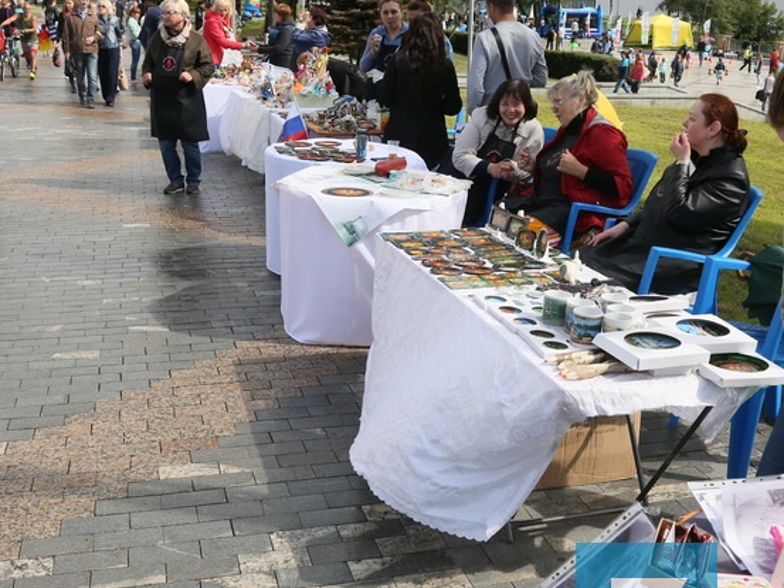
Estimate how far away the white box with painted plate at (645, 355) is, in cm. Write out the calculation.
Edge pixels: (593, 341), (705, 363)
Physical size ≈ 34.3 cm
Size in pixels = √((705 − 593)² + (363 − 341)²) = 114 px
Focal length ≈ 940 px
Depth = focal length × physical size / size in pixels = 940 × 34.3 / 114 = 282.8 cm
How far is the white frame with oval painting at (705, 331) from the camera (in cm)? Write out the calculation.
Edge pixels: (653, 317), (755, 351)
Physical size ≈ 34.6 cm
Size in pixels = √((755 − 653)² + (351 − 317)²) = 108 px
Depth = focal length × physical size / size in pixels = 940 × 34.6 / 108 = 301.1 cm
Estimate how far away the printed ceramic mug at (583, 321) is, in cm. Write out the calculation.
Edge pixels: (585, 298), (585, 344)
Physical size ≈ 14.5 cm
Size in pixels = 344 − 298 = 46 px
Depth = focal length × physical size / size in pixels = 940 × 14.5 / 46 = 296.3 cm
